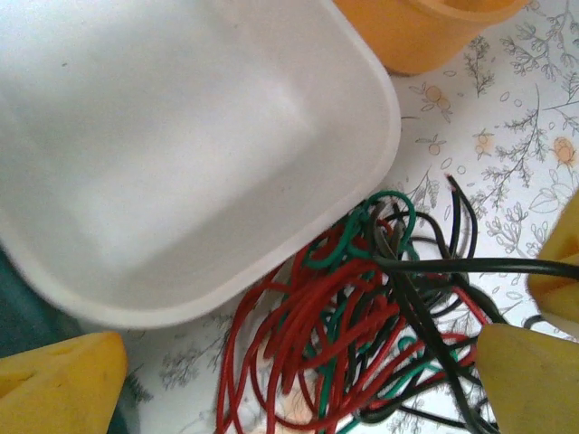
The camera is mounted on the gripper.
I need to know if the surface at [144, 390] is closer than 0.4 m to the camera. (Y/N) Y.
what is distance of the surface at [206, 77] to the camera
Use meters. 0.21 m.
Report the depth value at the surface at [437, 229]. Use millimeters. 209 mm.
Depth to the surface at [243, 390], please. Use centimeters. 17 cm.
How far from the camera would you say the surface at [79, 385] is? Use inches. 3 in.
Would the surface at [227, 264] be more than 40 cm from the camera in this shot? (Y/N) N.
